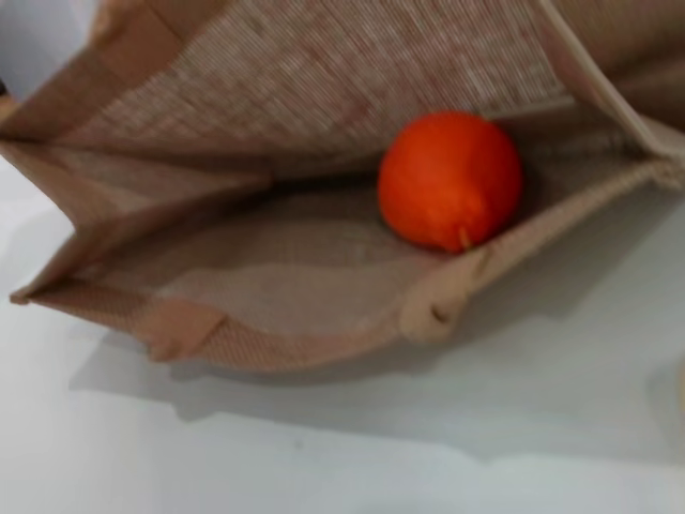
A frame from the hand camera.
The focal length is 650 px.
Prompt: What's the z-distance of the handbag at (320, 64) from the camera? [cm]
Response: 34.0 cm

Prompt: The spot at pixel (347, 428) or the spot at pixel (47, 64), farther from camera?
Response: the spot at pixel (47, 64)

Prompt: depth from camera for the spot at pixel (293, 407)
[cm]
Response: 33.3 cm

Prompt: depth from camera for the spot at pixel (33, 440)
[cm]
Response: 36.0 cm

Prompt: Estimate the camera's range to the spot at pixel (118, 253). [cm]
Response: 39.6 cm

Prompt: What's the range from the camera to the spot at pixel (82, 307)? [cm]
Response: 35.9 cm

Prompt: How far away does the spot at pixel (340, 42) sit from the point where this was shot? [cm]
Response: 32.7 cm

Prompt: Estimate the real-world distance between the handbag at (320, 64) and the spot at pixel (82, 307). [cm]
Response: 18.5 cm

